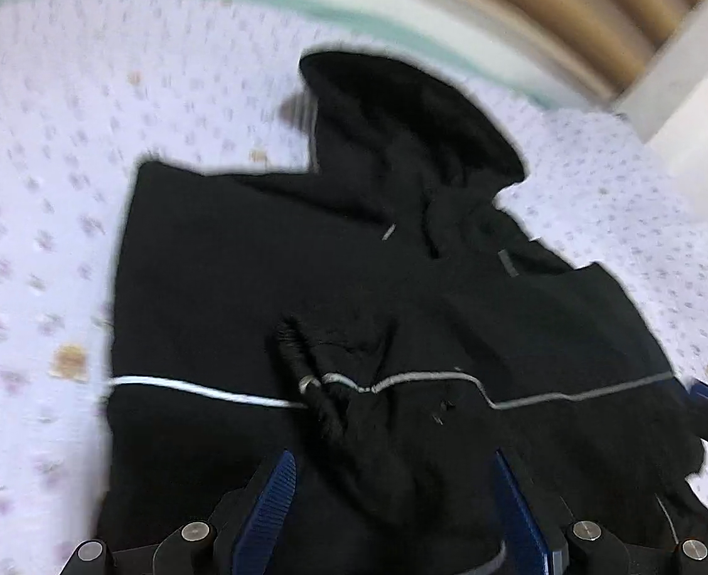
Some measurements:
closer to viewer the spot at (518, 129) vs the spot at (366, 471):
the spot at (366, 471)
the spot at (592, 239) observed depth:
0.56 m
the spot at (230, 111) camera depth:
0.37 m
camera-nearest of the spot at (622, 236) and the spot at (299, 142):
the spot at (299, 142)
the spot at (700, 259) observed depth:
0.55 m
